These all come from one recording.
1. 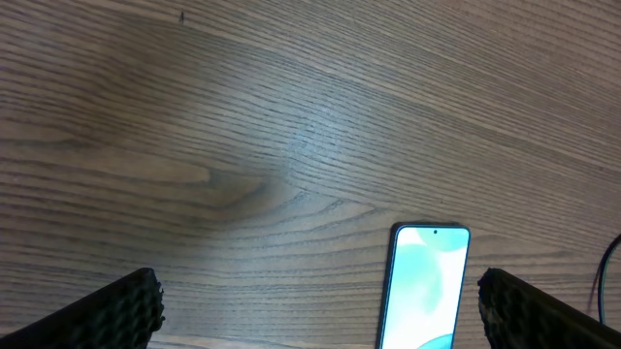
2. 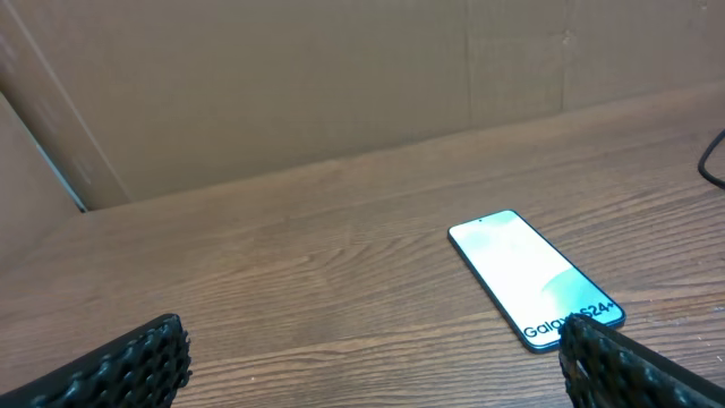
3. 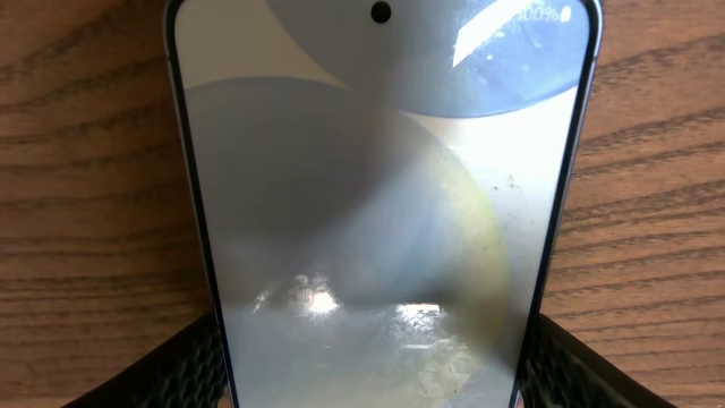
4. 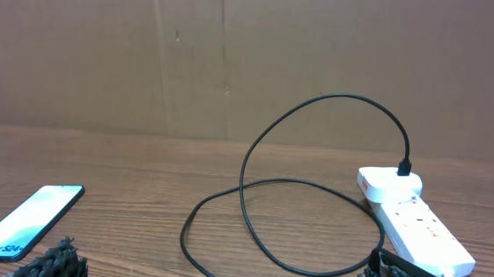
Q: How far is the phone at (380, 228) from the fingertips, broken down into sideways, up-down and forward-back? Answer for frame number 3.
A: 0.2 inches right, 1.4 inches up, 0.3 inches back
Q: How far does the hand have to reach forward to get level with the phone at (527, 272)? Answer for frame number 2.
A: 7.1 inches
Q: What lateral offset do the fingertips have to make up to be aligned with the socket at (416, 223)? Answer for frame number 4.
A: 8.8 inches right
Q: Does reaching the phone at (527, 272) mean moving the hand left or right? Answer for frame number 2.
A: right
